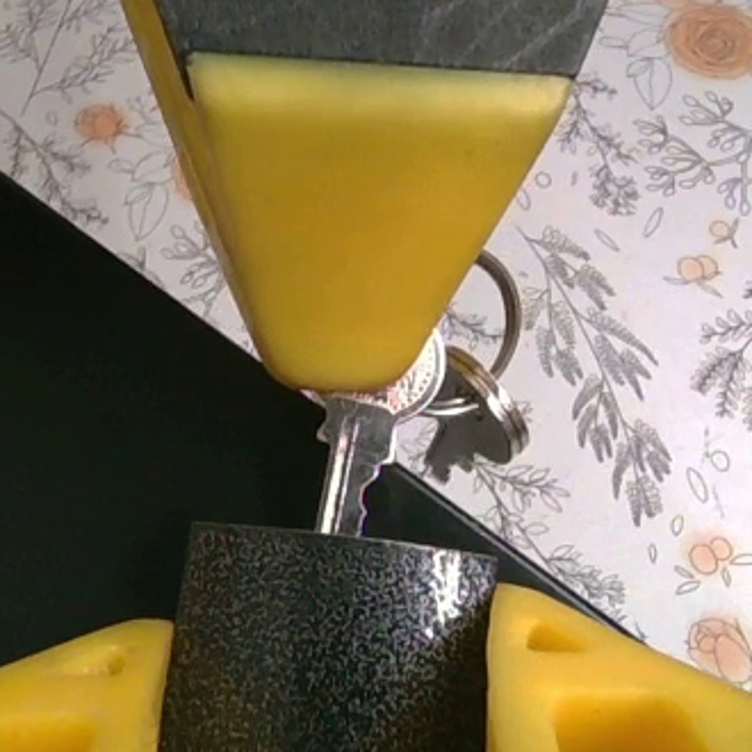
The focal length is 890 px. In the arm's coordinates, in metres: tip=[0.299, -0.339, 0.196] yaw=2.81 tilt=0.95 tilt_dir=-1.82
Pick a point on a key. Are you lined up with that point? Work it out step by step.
Key: at (347, 466)
Going straight down, the gripper lands at: (314, 652)
Offset right in the image ≈ 0.005 m
Offset up in the image ≈ 0.019 m
Image right, in the arm's axes = (cos(yaw), sin(yaw)) = (cos(2.81), sin(2.81)) = (-0.946, 0.326)
Image up, in the arm's axes = (-sin(yaw), cos(yaw)) = (-0.326, -0.946)
Move = offset right · image right + offset up · image up = 0.005 · (-0.946, 0.326) + 0.019 · (-0.326, -0.946) = (-0.011, -0.016) m
Target = tip + move = (0.299, -0.339) + (-0.011, -0.016) = (0.288, -0.355) m
Length of the move = √((-0.011)² + (-0.016)²) = 0.019 m
Lined up (within 0.02 m)? 0.019 < 0.02, so yes
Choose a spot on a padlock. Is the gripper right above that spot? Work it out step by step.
Padlock: at (336, 703)
Going straight down, the gripper lands at: (314, 652)
Offset right in the image ≈ 0.003 m
Offset up in the image ≈ -0.006 m
Image right, in the arm's axes = (cos(yaw), sin(yaw)) = (cos(2.81), sin(2.81)) = (-0.946, 0.326)
Image up, in the arm's axes = (-sin(yaw), cos(yaw)) = (-0.326, -0.946)
Move = offset right · image right + offset up · image up = 0.003 · (-0.946, 0.326) + (-0.006) · (-0.326, -0.946) = (-0.001, 0.007) m
Target = tip + move = (0.299, -0.339) + (-0.001, 0.007) = (0.298, -0.332) m
Length of the move = √((-0.001)² + 0.007²) = 0.007 m
Lined up (within 0.02 m)? 0.007 < 0.02, so yes
